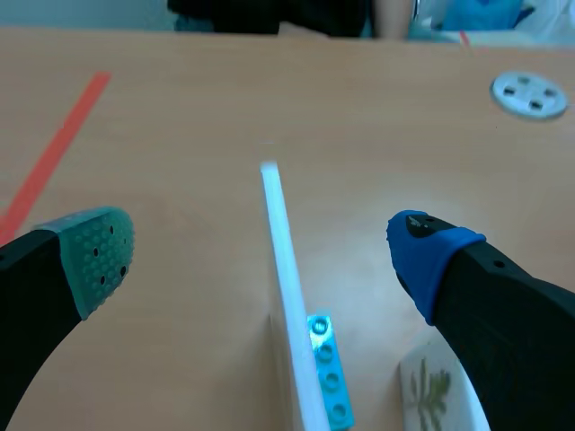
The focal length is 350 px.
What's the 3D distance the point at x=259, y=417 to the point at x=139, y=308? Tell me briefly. It comes to 115 millimeters.
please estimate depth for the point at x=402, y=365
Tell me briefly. Roughly 232 millimeters.
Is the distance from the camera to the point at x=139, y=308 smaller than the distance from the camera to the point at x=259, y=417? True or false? false
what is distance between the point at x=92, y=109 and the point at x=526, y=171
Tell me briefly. 461 millimeters or so.
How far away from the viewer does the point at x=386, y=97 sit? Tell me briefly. Somewhere near 412 millimeters.
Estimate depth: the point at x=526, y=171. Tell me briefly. I'd estimate 350 millimeters.
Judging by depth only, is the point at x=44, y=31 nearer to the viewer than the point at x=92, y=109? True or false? false
